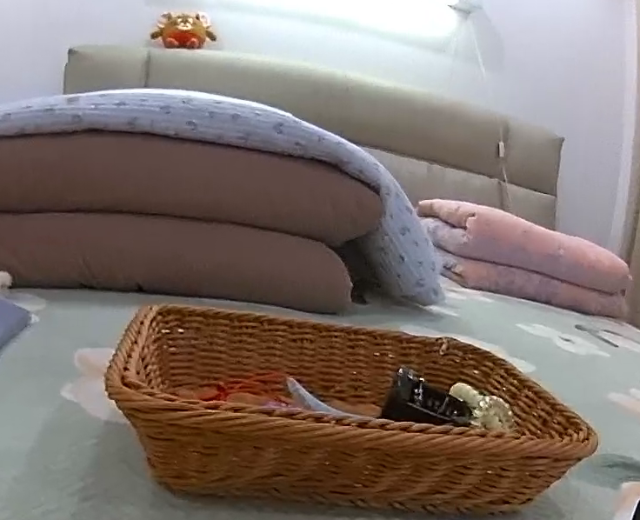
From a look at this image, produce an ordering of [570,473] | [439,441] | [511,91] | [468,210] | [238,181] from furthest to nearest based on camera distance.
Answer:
[511,91]
[468,210]
[238,181]
[570,473]
[439,441]

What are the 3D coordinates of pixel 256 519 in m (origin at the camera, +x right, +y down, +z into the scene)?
(-0.030, 0.130, 0.246)

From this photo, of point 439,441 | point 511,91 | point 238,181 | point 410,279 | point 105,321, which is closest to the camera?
point 439,441

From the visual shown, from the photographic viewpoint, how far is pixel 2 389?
33.6cm

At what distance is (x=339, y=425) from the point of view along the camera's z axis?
236 mm

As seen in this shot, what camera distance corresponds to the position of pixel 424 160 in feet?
6.349

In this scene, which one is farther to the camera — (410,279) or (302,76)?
(302,76)

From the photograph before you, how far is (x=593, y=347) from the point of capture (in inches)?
37.63

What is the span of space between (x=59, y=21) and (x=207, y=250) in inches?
63.90

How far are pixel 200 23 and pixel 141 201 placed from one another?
4.589ft

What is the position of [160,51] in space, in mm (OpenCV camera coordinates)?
(-507, -751, 1725)

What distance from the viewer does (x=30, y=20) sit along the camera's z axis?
68.24 inches

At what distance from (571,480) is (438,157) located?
1.697 m

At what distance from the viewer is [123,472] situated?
0.871 feet

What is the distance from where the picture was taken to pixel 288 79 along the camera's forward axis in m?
1.793

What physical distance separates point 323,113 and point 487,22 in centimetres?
94.4

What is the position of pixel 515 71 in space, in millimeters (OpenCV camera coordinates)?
(862, -852, 2146)

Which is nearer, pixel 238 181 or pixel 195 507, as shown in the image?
pixel 195 507

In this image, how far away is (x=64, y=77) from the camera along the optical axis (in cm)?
167.5

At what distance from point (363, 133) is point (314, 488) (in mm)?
1711

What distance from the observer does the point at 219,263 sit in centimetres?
71.4

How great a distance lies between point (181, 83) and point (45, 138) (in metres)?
1.162

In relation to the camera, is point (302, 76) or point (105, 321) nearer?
point (105, 321)
